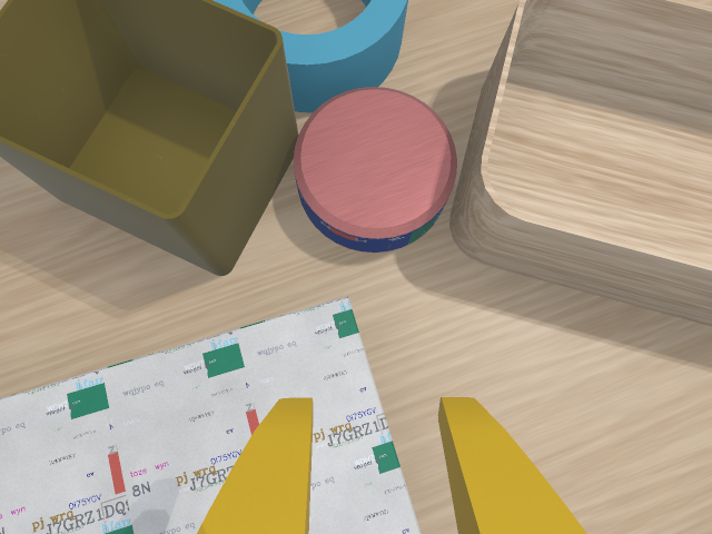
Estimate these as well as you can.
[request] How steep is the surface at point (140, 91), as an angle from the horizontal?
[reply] approx. 0°
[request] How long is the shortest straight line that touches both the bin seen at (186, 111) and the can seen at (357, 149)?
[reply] approx. 0.005m
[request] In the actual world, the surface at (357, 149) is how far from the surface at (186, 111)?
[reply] approx. 0.111m
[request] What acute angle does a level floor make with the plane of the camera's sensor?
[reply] approx. 14°
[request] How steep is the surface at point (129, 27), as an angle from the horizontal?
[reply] approx. 90°
